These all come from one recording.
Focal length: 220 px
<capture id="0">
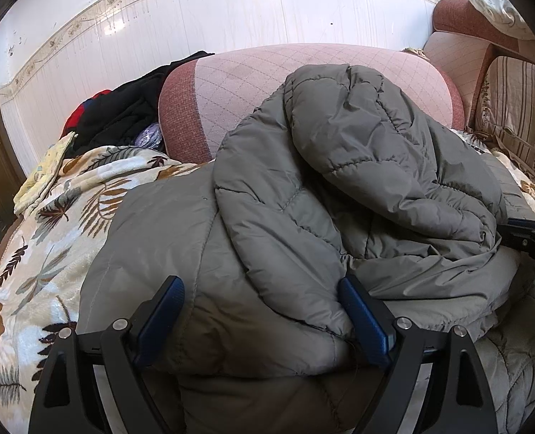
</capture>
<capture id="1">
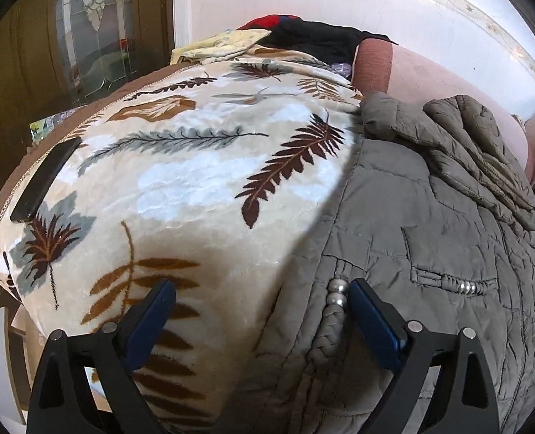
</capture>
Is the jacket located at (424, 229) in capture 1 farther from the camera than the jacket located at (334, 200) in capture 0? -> Yes
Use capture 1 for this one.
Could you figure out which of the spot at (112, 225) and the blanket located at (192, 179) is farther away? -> blanket located at (192, 179)
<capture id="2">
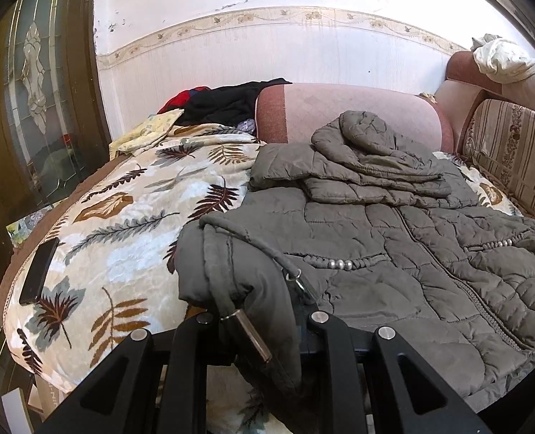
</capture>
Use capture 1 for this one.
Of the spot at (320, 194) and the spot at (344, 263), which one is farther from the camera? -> spot at (320, 194)
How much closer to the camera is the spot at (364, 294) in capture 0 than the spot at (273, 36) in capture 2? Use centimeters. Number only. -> 62.6
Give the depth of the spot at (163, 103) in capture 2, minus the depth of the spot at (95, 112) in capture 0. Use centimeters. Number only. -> 49.8
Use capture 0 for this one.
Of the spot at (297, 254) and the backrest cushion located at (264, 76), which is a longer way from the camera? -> backrest cushion located at (264, 76)
